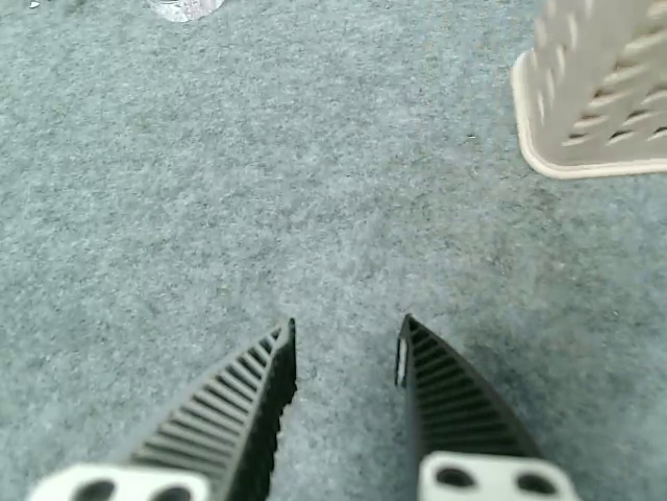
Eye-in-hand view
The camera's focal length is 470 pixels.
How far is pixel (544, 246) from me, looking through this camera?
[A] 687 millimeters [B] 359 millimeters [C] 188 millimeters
C
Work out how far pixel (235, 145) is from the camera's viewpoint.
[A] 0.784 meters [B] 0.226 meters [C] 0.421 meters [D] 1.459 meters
B
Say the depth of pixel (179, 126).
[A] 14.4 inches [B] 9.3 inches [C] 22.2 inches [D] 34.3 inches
B
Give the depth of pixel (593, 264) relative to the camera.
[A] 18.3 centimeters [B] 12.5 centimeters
A
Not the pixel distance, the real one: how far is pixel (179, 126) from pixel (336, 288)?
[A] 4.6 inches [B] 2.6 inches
A
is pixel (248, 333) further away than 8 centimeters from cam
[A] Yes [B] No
A
